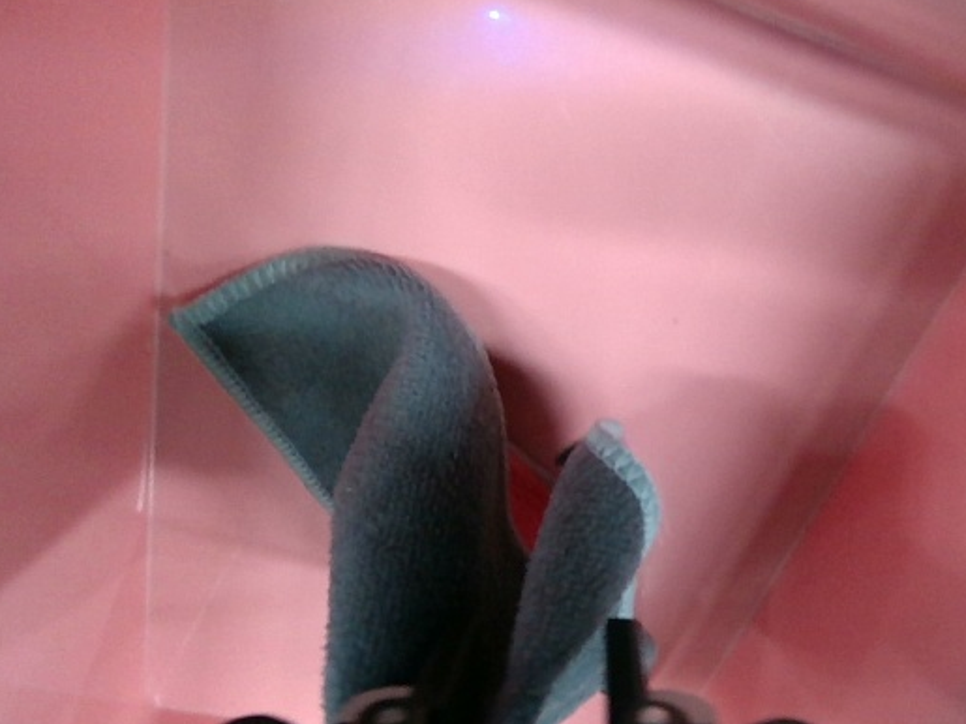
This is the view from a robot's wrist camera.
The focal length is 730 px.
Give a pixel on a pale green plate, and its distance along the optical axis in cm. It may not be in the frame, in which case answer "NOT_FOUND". NOT_FOUND
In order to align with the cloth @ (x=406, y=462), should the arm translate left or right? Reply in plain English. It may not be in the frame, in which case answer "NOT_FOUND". Easy: left.
